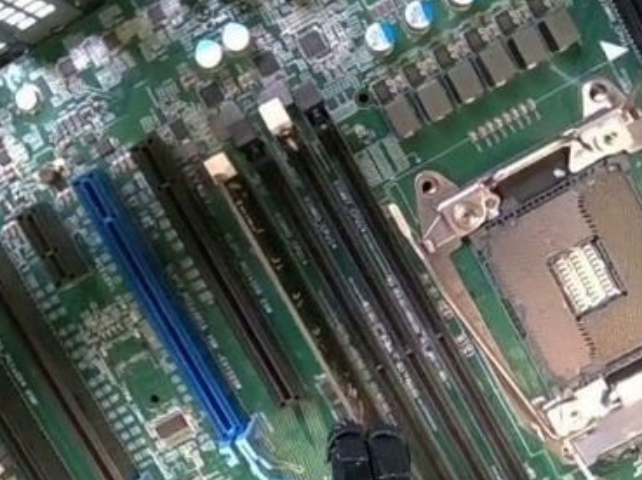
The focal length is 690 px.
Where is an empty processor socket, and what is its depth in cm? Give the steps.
Pixel: (587, 270)
Edges: (544, 197), (632, 359)
Span in pixels = sqrt((632 - 544)^2 + (359 - 197)^2) = 184 px
True span: about 5.7 cm
Depth = focal length * true span / span in pixels = 690 * 5.7 / 184 = 21.4 cm
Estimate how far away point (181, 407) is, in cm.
21.7
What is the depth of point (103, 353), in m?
0.217
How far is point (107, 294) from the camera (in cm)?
21.5
